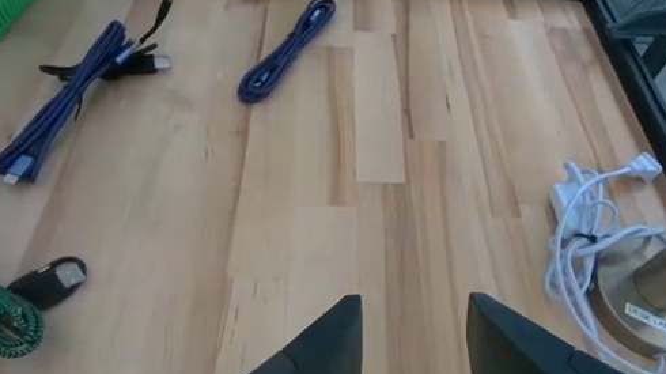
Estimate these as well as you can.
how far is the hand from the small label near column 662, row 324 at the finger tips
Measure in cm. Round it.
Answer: 28 cm
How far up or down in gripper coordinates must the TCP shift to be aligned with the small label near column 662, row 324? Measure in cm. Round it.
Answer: down 11 cm
